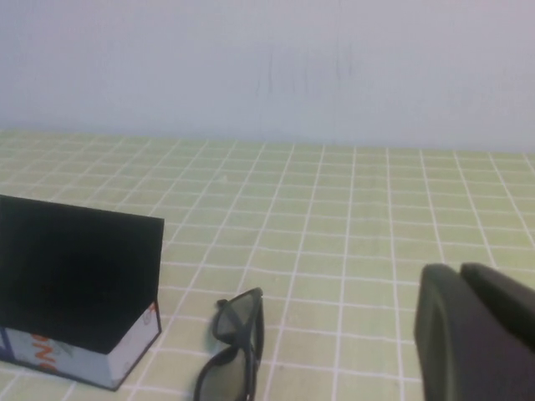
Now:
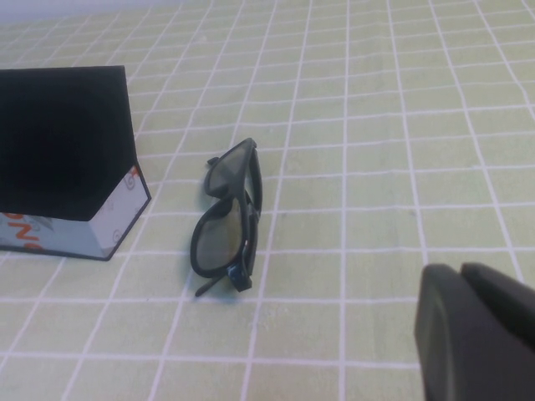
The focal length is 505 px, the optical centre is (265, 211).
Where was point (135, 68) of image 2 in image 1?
[160, 196]
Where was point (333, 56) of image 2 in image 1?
[337, 214]
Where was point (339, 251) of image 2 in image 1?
out of view
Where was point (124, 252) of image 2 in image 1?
[130, 385]
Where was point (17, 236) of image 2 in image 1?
[37, 355]
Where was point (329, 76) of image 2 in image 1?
[332, 233]
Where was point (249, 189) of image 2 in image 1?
[253, 339]
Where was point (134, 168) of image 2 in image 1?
[153, 304]
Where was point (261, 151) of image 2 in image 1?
[266, 299]
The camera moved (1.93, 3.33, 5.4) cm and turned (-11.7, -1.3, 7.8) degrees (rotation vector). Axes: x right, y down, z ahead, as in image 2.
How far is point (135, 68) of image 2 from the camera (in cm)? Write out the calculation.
Same point in image 1: (160, 196)
Lens distortion: small
Without the rotation = (160, 196) rotated by (11.7, 1.3, -7.8) degrees = (161, 105)
Parallax in y = 105 − 68 = 37 px
Pixels from centre = 105 − 211 = -106 px
Depth = (focal length × move down − pixels from centre × move ahead) ÷ parallax = (505 × 3.33 − (-106) × 5.4) ÷ 37 = (1681.65 − (-572.4)) ÷ 37 = 2254.05 ÷ 37 = 60.9 cm
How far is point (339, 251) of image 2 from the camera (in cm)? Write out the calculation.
Same point in image 1: out of view, so can't triangulate
Depth by eye ≈ 32.3 cm
